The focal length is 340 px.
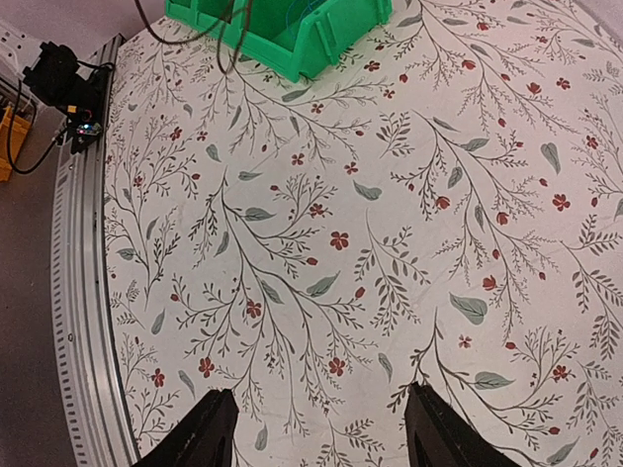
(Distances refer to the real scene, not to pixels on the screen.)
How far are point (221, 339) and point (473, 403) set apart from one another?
0.22 metres

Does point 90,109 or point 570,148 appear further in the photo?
point 90,109

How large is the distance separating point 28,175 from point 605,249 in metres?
0.89

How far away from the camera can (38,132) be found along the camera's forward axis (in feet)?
1.82

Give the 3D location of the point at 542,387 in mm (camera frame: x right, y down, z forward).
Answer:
(179, 120, 200)

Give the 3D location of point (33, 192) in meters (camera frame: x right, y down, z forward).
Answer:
(-0.525, -0.077, 0.483)

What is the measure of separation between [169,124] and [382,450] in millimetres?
433

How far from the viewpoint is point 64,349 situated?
1.136 feet

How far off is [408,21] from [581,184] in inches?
10.60

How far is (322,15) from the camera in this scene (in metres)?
0.28

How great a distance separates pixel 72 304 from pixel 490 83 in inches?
22.05

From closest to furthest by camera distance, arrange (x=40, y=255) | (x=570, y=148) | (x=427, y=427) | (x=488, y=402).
(x=427, y=427)
(x=488, y=402)
(x=570, y=148)
(x=40, y=255)

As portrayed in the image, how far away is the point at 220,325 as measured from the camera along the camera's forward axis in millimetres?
294

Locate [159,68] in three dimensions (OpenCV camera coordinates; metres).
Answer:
(-0.242, -0.262, 0.456)

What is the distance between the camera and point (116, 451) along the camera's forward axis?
0.28 meters

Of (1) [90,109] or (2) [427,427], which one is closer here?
(2) [427,427]

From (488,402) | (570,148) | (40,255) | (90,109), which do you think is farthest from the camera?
(90,109)

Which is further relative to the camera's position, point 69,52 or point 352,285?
point 69,52

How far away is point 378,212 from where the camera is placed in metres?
0.28

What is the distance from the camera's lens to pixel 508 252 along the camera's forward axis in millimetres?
240

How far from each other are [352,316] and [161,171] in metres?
0.28

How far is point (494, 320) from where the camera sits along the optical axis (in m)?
0.23

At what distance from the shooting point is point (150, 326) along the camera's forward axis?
31.6 cm
